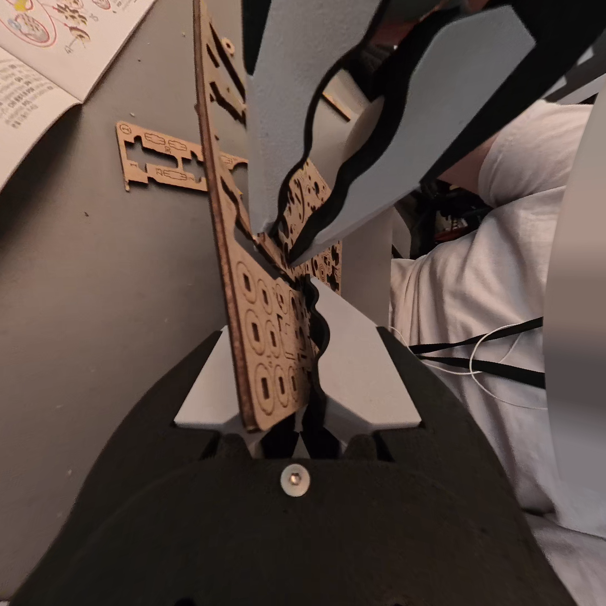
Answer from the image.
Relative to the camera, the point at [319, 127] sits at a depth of 0.243 m.
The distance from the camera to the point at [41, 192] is 0.106 m.
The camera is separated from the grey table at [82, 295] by 0.111 m.
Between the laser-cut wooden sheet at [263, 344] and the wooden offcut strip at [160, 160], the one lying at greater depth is the wooden offcut strip.
